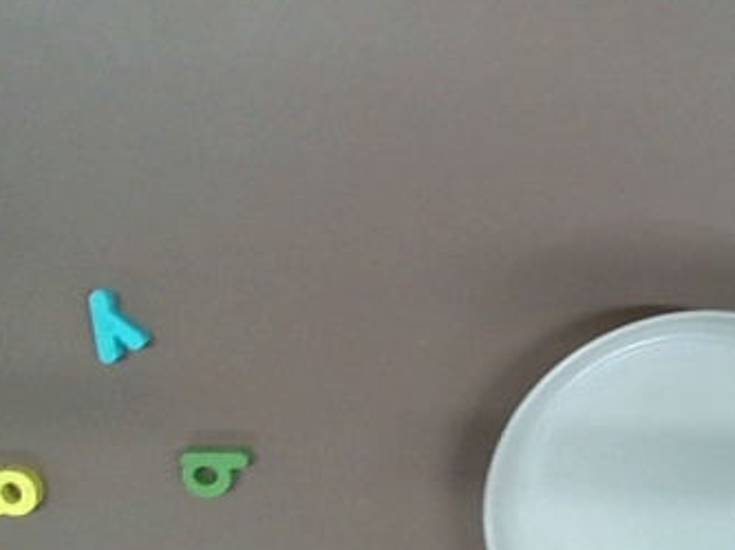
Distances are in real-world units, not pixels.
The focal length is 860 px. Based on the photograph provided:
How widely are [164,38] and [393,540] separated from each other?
262 mm

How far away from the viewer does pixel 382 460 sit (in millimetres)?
425

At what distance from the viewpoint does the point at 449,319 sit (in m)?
0.41

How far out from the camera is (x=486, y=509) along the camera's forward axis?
1.303 feet

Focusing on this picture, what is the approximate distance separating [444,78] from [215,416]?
7.74 inches

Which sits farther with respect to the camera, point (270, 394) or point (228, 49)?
point (270, 394)

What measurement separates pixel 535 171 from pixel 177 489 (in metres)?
0.24

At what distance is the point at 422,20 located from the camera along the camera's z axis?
379mm

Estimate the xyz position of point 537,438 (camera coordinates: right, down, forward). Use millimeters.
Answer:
(83, 80, 407)

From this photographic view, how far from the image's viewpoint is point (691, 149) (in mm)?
375

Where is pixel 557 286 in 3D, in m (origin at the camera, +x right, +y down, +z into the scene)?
(0.089, 0.005, 0.396)

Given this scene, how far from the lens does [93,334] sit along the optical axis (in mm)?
429

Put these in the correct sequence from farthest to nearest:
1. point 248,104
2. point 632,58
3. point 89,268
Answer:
point 89,268, point 248,104, point 632,58

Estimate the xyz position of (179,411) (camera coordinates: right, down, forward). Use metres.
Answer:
(-0.091, 0.068, 0.432)

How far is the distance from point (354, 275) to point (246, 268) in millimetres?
51

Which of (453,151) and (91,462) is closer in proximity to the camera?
(453,151)

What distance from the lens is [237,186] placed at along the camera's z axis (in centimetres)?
40.5

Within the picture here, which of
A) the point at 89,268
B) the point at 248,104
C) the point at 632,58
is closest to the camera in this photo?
the point at 632,58

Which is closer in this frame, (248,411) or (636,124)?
(636,124)

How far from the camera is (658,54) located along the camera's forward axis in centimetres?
36.9

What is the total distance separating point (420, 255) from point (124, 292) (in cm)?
14.1

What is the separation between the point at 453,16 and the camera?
37.7 centimetres

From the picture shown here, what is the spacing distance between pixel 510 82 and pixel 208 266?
16.3 centimetres
